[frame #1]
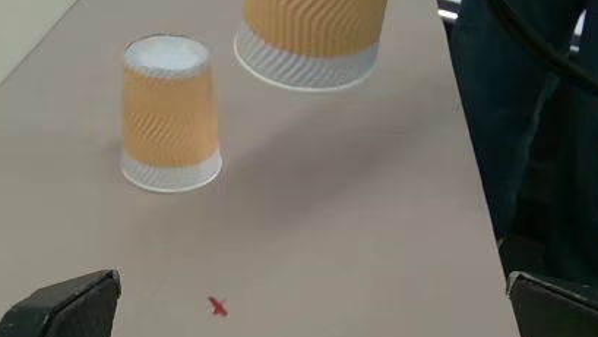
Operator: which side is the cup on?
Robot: Left
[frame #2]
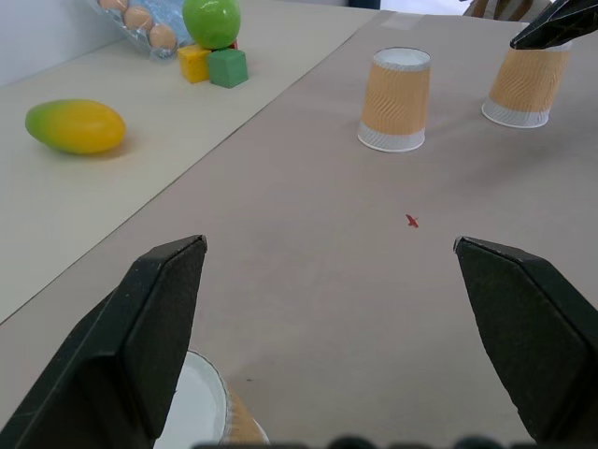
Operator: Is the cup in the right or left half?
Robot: Right
